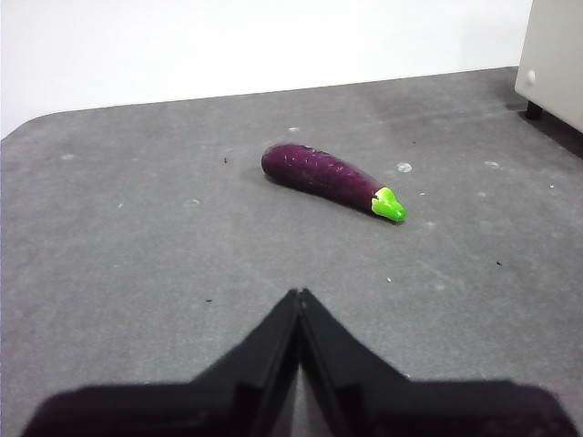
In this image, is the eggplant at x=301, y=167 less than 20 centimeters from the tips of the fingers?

no

